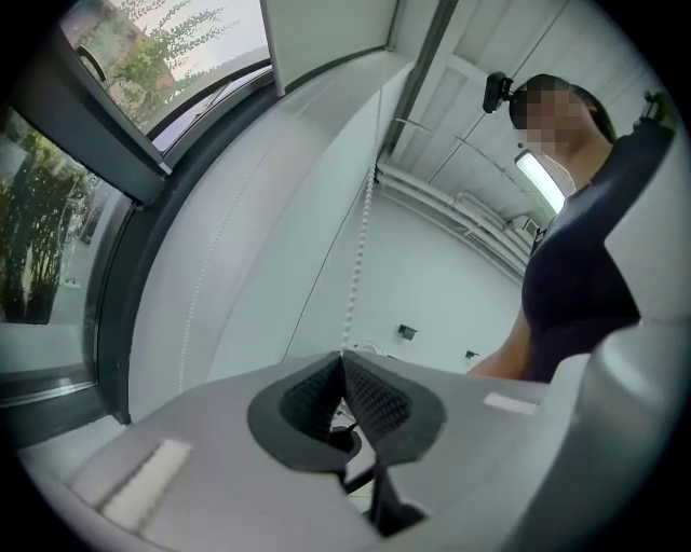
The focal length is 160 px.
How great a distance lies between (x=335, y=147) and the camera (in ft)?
1.03

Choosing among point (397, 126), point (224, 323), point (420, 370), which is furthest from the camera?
point (397, 126)

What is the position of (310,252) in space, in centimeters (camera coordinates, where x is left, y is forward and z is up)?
(11.2, 58.8, 7.2)

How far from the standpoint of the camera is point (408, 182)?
1634 mm

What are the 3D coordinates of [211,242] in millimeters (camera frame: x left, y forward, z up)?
(228, 240, 54)

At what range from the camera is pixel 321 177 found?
333mm

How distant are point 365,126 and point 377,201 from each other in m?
1.69

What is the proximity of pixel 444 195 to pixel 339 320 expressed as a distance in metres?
1.86

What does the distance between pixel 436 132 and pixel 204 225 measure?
2.06m

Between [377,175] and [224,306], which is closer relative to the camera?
[224,306]

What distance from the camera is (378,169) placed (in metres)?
1.69

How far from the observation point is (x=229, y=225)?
24.6 centimetres

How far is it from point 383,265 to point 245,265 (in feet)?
5.92

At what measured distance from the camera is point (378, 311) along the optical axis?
182.9 cm

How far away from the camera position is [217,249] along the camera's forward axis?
0.24 meters

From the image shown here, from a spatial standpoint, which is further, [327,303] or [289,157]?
[327,303]

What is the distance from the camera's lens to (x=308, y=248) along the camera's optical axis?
0.52m
